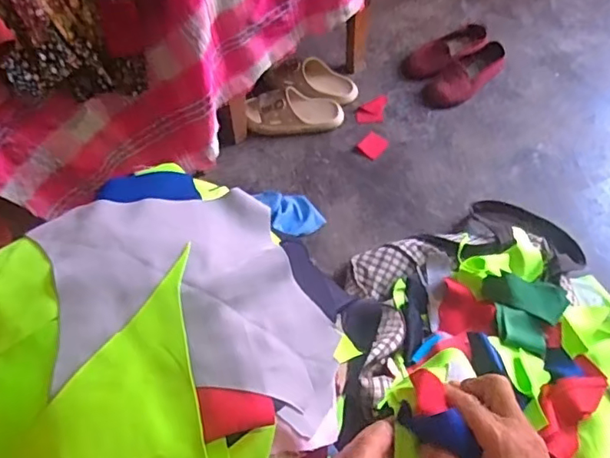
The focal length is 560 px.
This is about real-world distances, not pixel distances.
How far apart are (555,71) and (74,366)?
1.273 m

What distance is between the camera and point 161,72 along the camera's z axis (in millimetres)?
846

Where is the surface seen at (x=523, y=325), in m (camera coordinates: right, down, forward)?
(0.339, 0.150, 0.864)

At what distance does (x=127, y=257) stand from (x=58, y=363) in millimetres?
99

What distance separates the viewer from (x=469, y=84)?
4.145 feet

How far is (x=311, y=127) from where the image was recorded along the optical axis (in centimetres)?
117.9

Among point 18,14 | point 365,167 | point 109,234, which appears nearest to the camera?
point 109,234

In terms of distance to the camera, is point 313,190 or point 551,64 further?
point 551,64

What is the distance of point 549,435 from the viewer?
0.803m

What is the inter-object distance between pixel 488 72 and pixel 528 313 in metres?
0.643

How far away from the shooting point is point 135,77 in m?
0.809

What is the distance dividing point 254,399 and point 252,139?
32.10 inches

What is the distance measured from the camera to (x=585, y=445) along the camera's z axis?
818 millimetres

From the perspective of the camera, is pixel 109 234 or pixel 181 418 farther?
pixel 109 234

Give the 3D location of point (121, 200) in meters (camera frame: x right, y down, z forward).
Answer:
(-0.178, -0.027, 0.538)

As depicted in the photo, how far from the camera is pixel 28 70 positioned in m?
0.691

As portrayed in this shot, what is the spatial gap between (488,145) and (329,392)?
0.873m

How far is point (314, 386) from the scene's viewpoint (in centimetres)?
46.2

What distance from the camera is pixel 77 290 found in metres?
0.454

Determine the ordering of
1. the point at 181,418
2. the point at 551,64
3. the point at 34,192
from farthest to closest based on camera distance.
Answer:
the point at 551,64 → the point at 34,192 → the point at 181,418

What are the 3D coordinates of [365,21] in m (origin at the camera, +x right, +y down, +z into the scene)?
(0.135, -0.465, 1.246)

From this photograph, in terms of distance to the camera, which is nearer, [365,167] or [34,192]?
[34,192]

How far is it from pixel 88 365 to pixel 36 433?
2.31 inches
